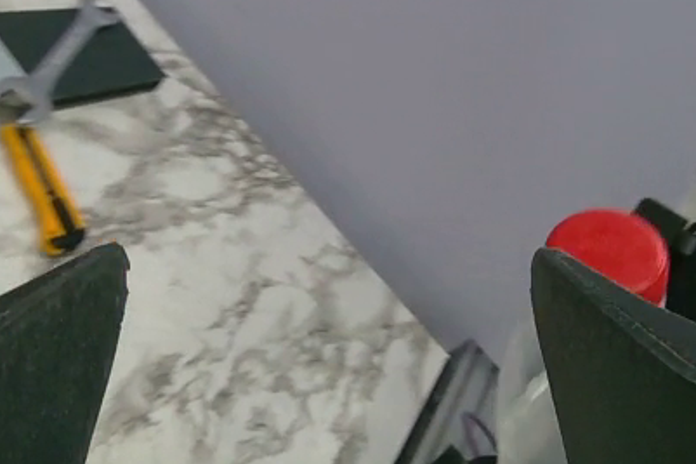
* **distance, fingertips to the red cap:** 82 millimetres
